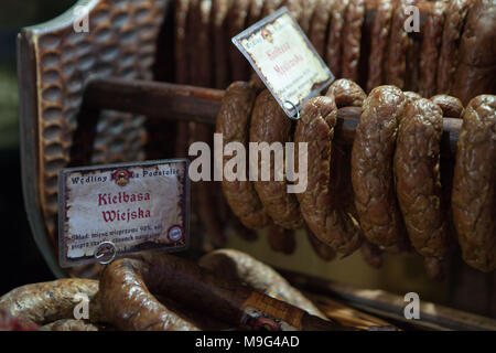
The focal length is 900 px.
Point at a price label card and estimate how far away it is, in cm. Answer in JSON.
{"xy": [122, 210], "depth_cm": 69.9}
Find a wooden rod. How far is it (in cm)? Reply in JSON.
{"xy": [209, 107], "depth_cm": 75.6}
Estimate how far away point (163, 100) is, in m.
0.795
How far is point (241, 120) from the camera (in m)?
0.714
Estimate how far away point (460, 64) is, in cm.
74.6
